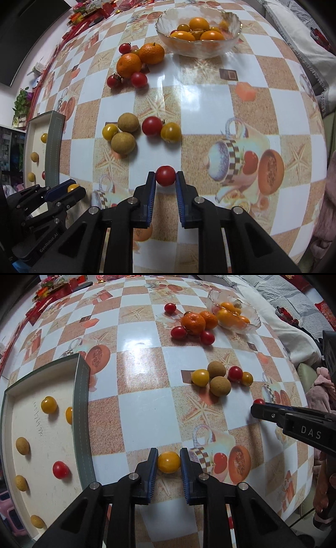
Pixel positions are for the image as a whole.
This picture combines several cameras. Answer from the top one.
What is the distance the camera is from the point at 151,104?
157 millimetres

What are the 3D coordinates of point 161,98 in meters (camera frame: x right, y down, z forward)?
(-0.004, -0.057, 0.155)

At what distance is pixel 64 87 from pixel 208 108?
33.0 cm

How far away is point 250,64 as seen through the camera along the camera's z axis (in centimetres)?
13.1

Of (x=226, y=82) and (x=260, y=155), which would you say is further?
(x=226, y=82)

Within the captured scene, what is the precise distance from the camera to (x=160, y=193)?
138 mm

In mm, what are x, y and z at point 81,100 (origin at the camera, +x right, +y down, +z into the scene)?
(-153, -80, 193)

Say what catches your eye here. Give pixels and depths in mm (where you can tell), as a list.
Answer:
- yellow tomato (109,132): 146 mm
- glass bowl (199,49)
- red cherry tomato (166,175): 113 mm

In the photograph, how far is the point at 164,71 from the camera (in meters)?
0.161

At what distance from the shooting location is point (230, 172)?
122 mm

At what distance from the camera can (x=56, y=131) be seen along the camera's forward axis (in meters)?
0.182

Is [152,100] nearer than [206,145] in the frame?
No

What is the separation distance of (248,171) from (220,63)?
146mm

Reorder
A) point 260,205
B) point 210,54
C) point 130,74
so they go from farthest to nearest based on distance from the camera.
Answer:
point 130,74 > point 210,54 > point 260,205

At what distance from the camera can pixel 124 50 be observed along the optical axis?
0.177m

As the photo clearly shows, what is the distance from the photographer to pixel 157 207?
0.445 ft

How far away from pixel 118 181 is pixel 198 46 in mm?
189
